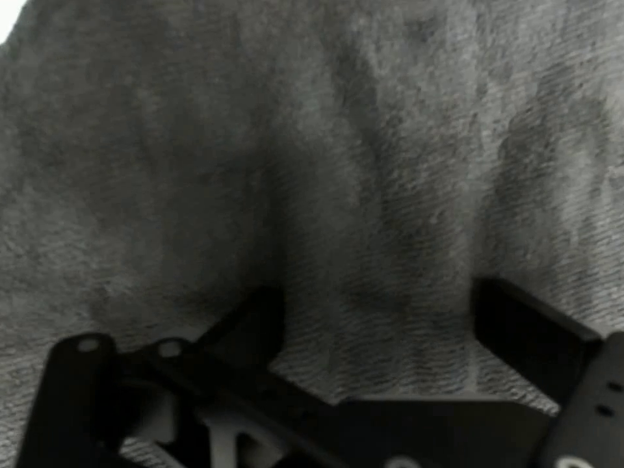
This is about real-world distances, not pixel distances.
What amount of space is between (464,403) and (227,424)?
46 millimetres

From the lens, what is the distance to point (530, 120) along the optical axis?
16.5 cm

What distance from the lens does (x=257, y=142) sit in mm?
149

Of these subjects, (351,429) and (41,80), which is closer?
(351,429)

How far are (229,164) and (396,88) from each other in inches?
2.29

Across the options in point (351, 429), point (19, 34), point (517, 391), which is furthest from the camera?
point (517, 391)

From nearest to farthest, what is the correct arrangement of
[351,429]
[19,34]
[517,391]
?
1. [351,429]
2. [19,34]
3. [517,391]

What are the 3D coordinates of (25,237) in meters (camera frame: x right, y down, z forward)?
(-0.085, 0.001, 0.136)

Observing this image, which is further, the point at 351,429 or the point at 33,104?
the point at 33,104

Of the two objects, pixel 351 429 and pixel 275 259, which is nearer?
pixel 351 429

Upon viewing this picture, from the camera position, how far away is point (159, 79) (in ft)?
0.47

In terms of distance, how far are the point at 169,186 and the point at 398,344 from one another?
8.9cm

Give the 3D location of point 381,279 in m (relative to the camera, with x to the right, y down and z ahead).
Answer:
(0.022, 0.015, 0.156)

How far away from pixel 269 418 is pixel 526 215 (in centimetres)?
12.2

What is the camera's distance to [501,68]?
163mm

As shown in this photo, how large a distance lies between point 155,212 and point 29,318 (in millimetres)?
50

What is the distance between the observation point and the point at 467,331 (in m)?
0.16

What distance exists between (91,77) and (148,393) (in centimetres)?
9.6

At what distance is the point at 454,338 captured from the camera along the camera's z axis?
160 mm

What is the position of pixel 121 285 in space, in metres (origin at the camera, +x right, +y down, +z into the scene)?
(-0.059, 0.016, 0.143)

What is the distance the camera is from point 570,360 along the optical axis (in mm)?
126

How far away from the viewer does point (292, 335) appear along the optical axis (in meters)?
0.15

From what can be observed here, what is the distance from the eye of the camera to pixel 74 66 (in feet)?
0.45
